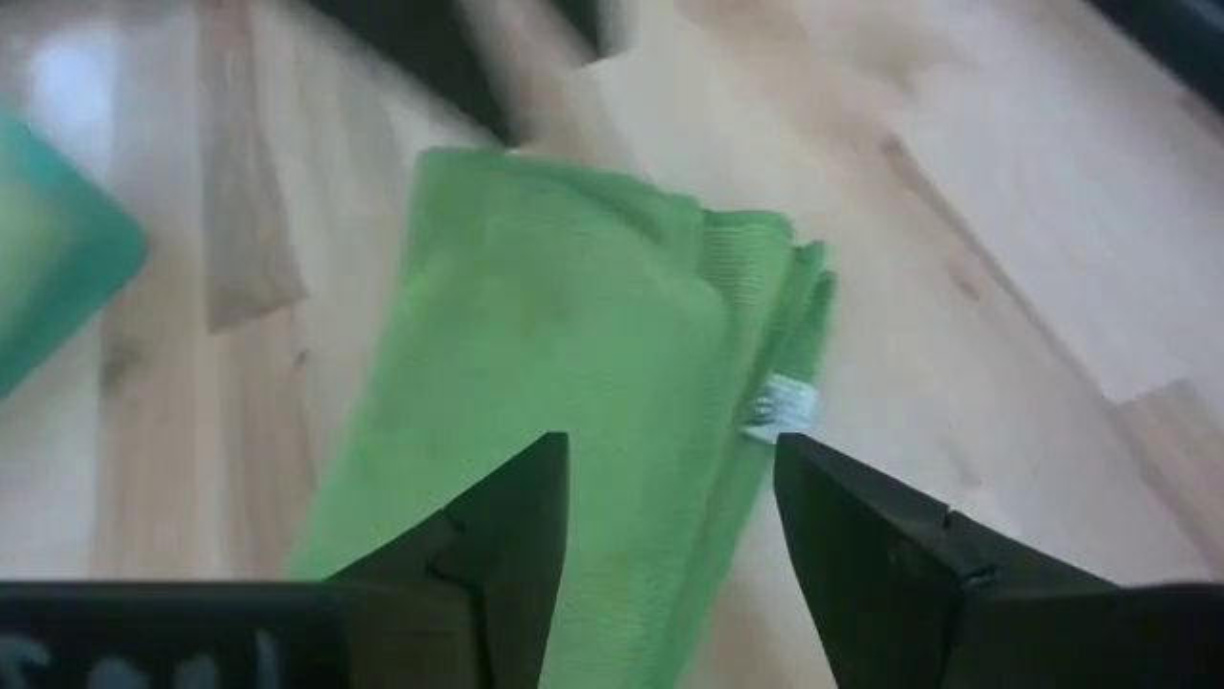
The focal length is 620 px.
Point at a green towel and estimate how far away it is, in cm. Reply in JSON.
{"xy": [605, 307], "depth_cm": 17.5}
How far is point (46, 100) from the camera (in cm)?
31.0
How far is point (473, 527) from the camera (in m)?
0.07
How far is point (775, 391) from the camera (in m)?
0.19
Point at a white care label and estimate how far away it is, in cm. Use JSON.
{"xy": [785, 408], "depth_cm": 18.6}
